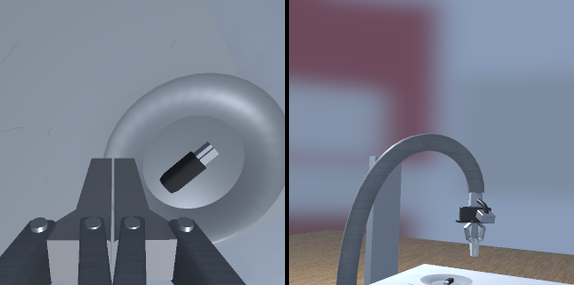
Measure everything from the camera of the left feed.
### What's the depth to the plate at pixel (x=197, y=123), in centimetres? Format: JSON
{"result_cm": 21.1}

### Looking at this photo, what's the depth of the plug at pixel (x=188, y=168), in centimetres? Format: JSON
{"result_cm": 21.0}

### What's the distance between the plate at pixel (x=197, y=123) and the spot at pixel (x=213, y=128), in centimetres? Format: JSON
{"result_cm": 1.5}

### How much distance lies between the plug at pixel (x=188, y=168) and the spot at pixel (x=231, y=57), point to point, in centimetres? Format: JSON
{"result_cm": 9.2}

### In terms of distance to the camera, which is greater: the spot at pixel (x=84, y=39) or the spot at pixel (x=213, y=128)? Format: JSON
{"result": "spot at pixel (x=213, y=128)"}

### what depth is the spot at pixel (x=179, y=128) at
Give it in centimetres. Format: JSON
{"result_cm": 21.1}

